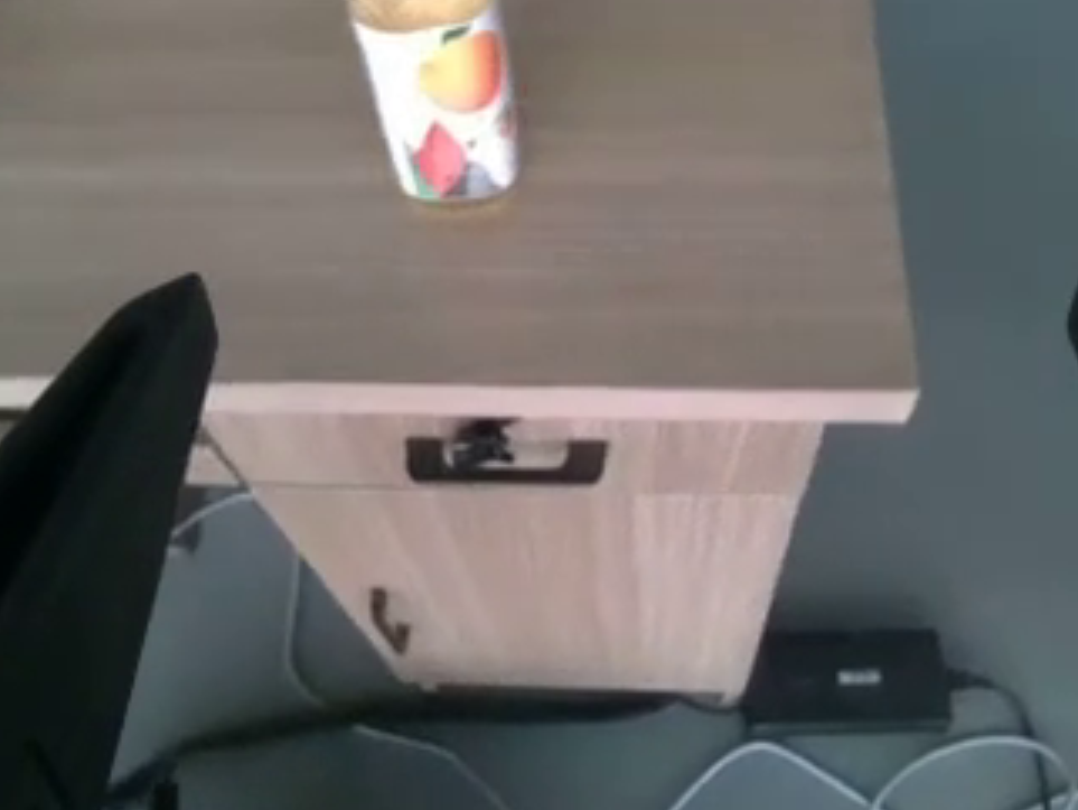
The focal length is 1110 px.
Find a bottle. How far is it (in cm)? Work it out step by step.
Location: (424, 1)
Edges: (354, 28), (497, 6)
Size in the image = √((497 − 354)² + (28 − 6)²) = 145 px
True size ≈ 6.0 cm
Distance = focal length × true size ÷ size in the image = 1110 × 6.0 ÷ 145 = 45.9 cm
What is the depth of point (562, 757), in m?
1.11
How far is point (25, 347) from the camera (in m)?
0.54
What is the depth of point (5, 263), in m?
0.56
